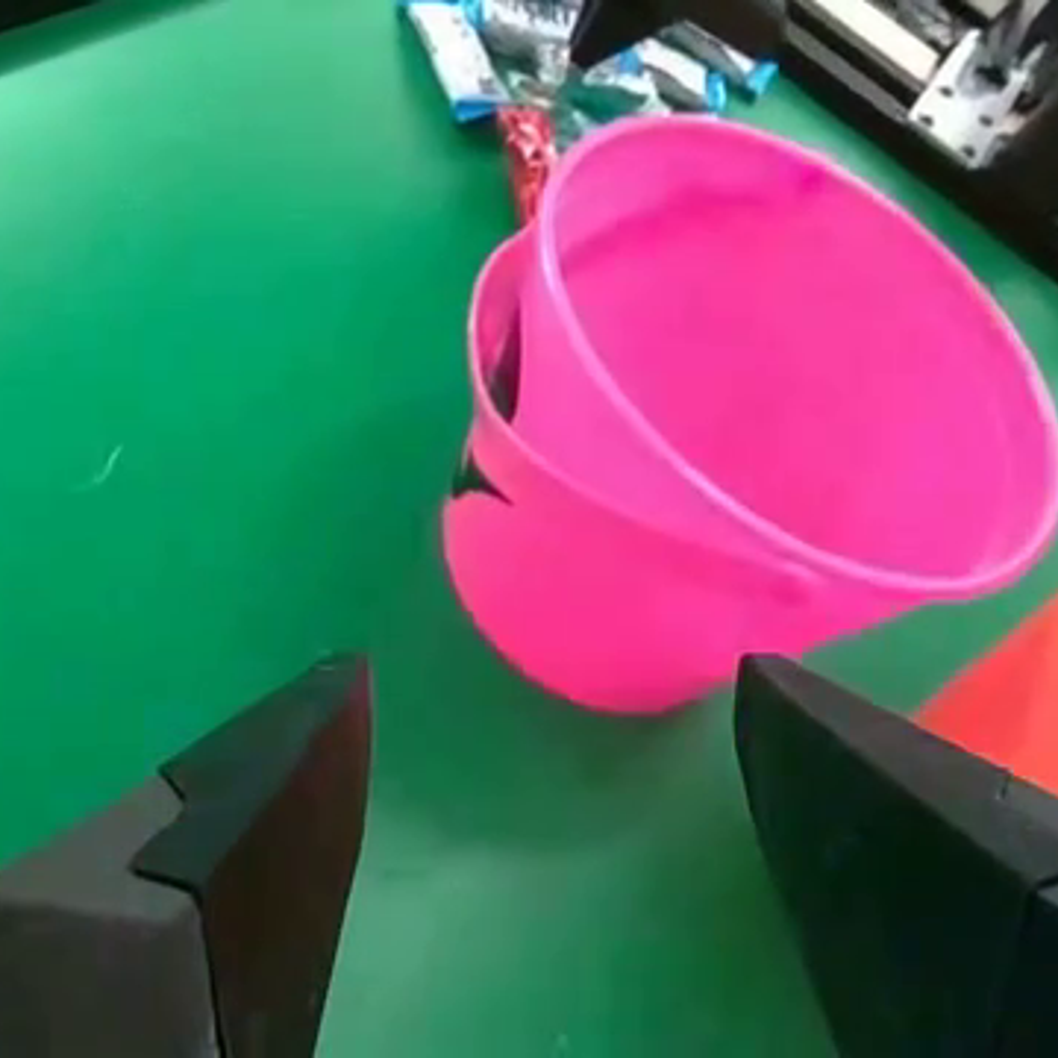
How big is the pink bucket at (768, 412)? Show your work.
True span: about 13.9 cm
Opposite edges: (617, 124), (810, 648)
Apparent span = sqrt((810 - 617)^2 + (648 - 124)^2) = 558 px
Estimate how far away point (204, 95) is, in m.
0.368
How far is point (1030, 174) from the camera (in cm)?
52.4
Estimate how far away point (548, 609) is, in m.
0.252
